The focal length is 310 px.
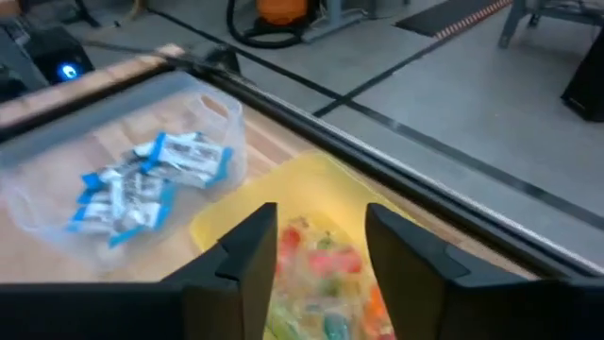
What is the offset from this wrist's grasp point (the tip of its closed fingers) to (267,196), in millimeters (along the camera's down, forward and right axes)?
(4, 151, -38)

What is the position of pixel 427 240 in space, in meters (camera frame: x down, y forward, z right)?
(0.018, 0.077, 0.032)

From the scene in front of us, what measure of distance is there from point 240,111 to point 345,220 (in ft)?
0.465

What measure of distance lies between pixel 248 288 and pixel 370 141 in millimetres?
1701

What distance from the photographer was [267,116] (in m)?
0.427

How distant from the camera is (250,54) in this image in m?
2.611

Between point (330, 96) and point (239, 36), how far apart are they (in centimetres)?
119.0

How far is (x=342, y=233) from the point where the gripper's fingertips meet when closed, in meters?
0.180

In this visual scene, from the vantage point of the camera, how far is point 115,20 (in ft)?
10.586

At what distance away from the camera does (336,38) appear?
2719mm

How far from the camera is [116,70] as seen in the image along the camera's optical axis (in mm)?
572

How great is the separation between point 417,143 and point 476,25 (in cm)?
185.5

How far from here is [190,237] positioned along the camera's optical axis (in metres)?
0.292

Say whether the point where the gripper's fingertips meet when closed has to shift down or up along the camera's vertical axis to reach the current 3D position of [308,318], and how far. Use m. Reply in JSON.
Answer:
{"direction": "down", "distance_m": 0.092}

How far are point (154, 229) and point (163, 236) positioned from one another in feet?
0.037

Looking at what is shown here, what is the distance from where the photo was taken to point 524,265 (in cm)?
24.7

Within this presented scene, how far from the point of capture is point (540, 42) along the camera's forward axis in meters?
2.407

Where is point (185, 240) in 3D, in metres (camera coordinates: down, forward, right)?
(0.066, 0.290, -0.108)

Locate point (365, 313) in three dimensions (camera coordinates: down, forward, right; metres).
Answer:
(0.099, 0.211, 0.045)

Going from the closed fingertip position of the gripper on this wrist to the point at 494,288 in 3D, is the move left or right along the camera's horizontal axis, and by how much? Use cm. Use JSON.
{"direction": "right", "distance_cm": 2.2}

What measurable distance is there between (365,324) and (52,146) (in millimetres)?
447

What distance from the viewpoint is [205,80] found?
1.676ft

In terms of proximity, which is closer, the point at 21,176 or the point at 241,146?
the point at 241,146

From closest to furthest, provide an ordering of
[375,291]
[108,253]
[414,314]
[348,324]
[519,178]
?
[414,314] → [348,324] → [375,291] → [108,253] → [519,178]

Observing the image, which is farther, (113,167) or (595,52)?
(595,52)

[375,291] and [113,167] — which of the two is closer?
[375,291]

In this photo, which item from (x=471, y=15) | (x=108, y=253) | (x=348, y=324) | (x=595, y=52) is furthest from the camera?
(x=471, y=15)
